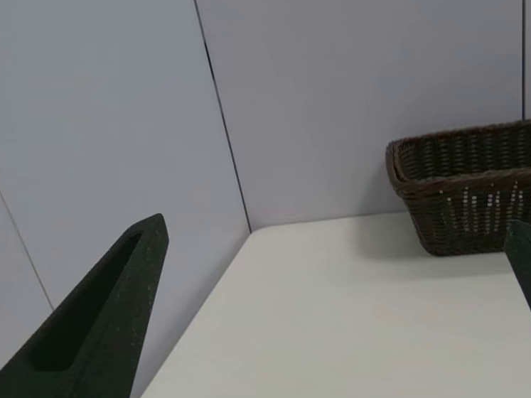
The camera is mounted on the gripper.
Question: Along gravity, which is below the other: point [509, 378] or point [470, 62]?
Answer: point [509, 378]

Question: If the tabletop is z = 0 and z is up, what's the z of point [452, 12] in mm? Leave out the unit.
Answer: 250

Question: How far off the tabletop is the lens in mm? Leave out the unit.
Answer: 242

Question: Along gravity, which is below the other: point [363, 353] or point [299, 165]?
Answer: point [363, 353]

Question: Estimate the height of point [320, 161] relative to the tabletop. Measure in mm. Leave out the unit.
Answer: 91

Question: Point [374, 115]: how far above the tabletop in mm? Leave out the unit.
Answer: 143

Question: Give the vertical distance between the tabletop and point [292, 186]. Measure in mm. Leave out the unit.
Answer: 60

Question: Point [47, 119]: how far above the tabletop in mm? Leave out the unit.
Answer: 234

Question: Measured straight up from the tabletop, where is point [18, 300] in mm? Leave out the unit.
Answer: 133

